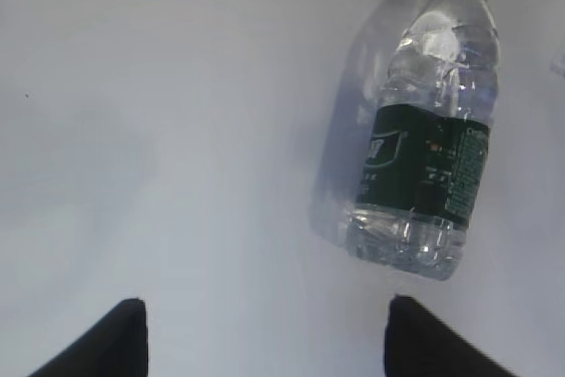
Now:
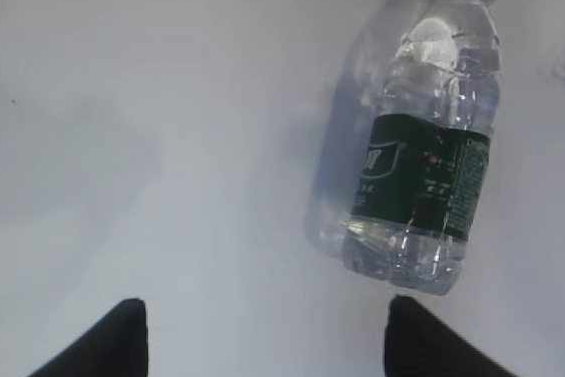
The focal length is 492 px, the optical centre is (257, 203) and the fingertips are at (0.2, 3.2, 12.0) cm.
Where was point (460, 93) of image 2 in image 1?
[460, 84]
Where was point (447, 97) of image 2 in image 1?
[447, 88]
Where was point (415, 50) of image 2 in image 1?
[416, 43]
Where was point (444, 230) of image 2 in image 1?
[445, 216]
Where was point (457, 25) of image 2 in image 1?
[457, 18]
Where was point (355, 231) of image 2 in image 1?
[359, 219]
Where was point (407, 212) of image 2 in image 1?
[409, 199]
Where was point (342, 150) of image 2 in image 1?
[345, 143]
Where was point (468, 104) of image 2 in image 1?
[468, 94]
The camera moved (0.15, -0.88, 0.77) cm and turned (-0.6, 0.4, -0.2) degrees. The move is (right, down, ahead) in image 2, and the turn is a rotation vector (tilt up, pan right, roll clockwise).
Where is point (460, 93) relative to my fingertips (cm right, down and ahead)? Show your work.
In image 1: (460, 84)
Lens distortion: small, but the shift is too small to rely on once the turn is undone
Estimated depth: about 23.9 cm
Right of the camera = (x - centre x) * depth / focal length = (460 - 257) * 23.9 / 492 = 9.9 cm
Down from the camera = (y - centre y) * depth / focal length = (93 - 203) * 23.9 / 492 = -5.3 cm
Offset = (right, down, depth) - fingertips = (9.9, -5.3, 23.9) - (0.2, 3.2, 12.0) = (9.7, -8.5, 11.9) cm
Between the fingers? no
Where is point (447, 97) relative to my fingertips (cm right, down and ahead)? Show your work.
In image 1: (447, 88)
Lens distortion: small, but the shift is too small to rely on once the turn is undone
Estimated depth: about 23.9 cm
Right of the camera = (x - centre x) * depth / focal length = (447 - 257) * 23.9 / 492 = 9.2 cm
Down from the camera = (y - centre y) * depth / focal length = (97 - 203) * 23.9 / 492 = -5.1 cm
Offset = (right, down, depth) - fingertips = (9.2, -5.1, 23.9) - (0.2, 3.2, 12.0) = (9.0, -8.3, 11.9) cm
Between the fingers? no
